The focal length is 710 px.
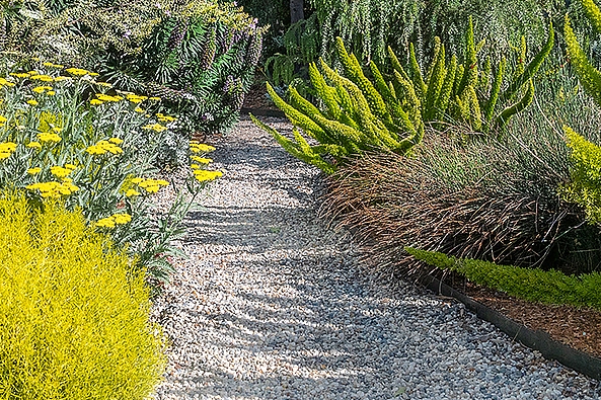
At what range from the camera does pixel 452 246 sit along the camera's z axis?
3.57 meters

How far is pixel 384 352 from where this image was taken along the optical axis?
3.03 meters

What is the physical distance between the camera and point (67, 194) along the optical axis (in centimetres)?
307

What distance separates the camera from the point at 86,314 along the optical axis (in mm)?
2078

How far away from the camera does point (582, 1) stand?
2398 mm

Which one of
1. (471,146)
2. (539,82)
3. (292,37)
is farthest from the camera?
(292,37)

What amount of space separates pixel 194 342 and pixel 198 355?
0.41ft

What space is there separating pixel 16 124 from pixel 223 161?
2.79 meters

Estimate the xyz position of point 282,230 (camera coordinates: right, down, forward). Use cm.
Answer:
(-12, 20, 462)

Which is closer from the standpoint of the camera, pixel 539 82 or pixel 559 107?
pixel 559 107

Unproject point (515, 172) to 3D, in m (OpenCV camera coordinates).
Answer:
(1.10, -0.14, 3.68)

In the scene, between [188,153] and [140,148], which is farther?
[188,153]

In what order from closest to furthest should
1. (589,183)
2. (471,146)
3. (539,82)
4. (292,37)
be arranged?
(589,183) → (471,146) → (539,82) → (292,37)

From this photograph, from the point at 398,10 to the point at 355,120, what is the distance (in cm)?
195

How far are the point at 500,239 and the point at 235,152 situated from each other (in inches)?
143

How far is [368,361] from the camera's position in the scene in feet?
9.68

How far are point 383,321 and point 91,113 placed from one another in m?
2.59

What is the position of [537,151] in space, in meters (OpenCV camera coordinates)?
(1.21, -0.25, 3.69)

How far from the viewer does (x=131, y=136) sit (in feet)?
14.0

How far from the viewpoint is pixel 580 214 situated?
3.38 m

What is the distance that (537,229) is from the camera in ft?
11.4

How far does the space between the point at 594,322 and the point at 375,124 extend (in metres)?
1.99

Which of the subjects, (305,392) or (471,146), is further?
(471,146)
